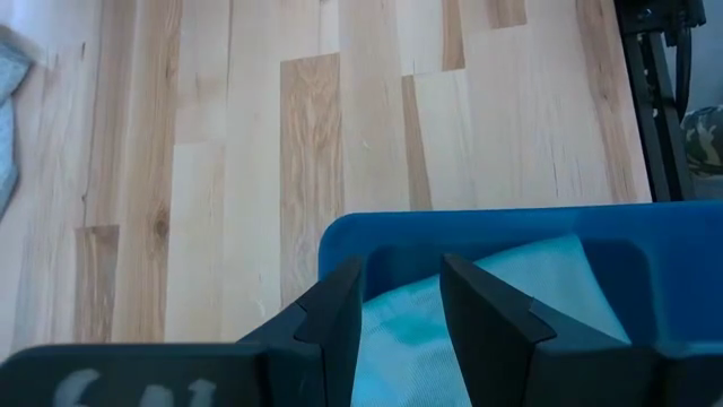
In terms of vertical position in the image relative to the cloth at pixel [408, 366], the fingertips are further up.
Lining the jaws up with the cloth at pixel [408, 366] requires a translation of 0.01 meters to the right and 0.09 meters down.
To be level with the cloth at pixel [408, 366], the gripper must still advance 0.05 meters.
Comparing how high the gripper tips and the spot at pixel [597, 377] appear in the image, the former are higher.
